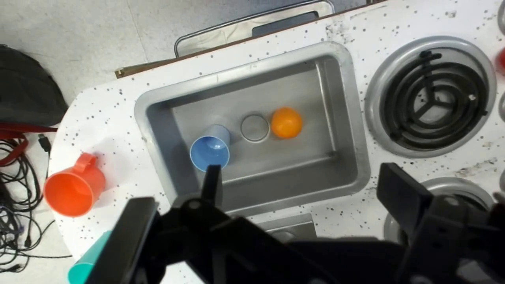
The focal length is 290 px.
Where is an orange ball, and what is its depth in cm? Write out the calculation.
Location: (286, 118)
Edge pixels: (271, 123), (302, 123)
Size in pixels = 302 - 271 = 31 px
Real size ≈ 3.9 cm
Distance = focal length · real size / size in pixels = 290 · 3.9 / 31 = 36.5 cm
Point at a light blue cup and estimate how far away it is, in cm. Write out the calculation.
Location: (209, 151)
Edge pixels: (190, 147), (228, 148)
Size in pixels = √((228 - 190)² + (148 - 147)²) = 38 px
Real size ≈ 4.7 cm
Distance = focal length · real size / size in pixels = 290 · 4.7 / 38 = 35.9 cm
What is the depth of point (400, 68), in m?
0.302
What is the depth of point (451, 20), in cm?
29.0
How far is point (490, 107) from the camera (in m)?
0.305
